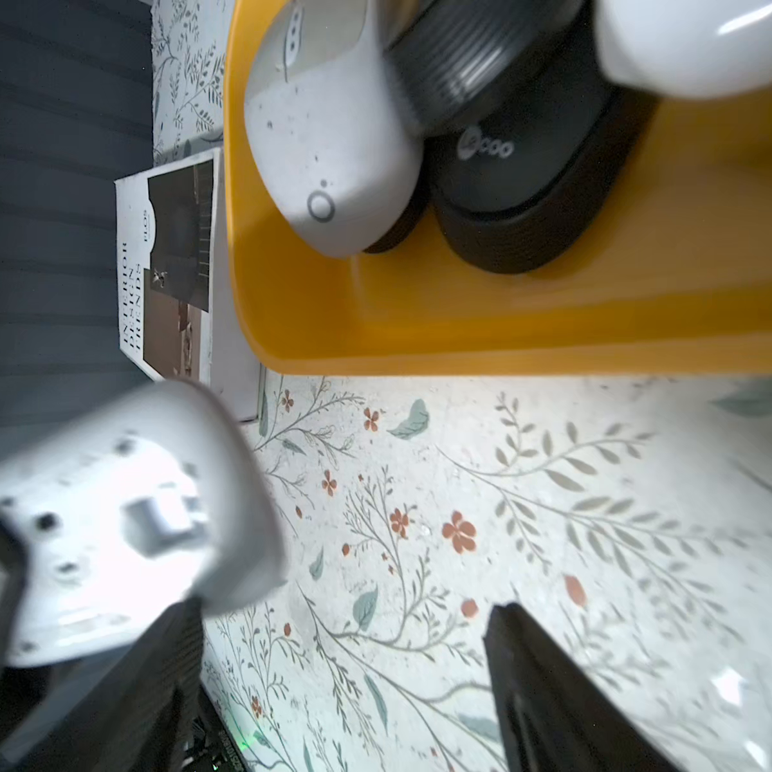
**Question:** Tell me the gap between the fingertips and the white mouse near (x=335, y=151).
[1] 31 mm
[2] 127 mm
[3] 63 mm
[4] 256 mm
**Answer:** 2

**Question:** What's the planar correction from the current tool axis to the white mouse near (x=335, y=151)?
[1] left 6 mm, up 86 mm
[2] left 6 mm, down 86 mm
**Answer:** 1

